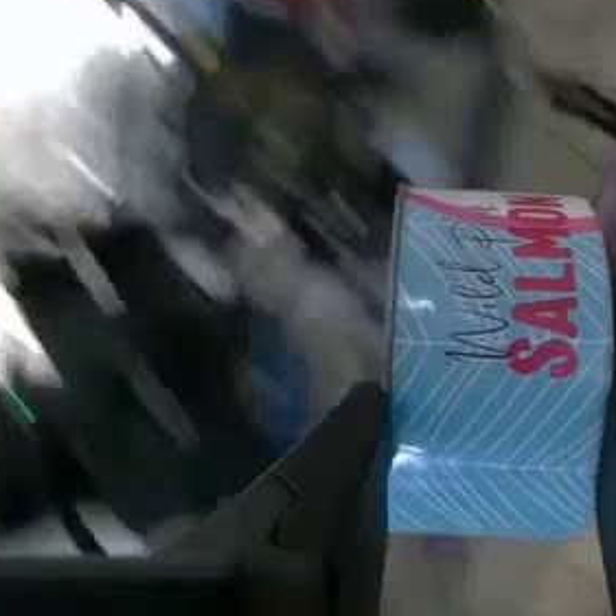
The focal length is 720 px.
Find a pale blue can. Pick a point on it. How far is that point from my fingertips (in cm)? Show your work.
Where the fingertips would meet: at (469, 419), depth ≈ 10.9 cm
Pale blue can: at (500, 362), depth ≈ 10.4 cm
Ahead = object depth − fingertip depth = 10.4 − 10.9 = -0.5 cm
Right of the fingertips ≈ 0.4 cm
Down from the fingertips ≈ -0.9 cm
Straight-line distance = √(ahead² + right² + down²) = √((-0.5)² + 0.4² + (-0.9)²) = 1.1 cm
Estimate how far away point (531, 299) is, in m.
0.107
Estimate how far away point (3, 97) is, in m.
1.944
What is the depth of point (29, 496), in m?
0.280
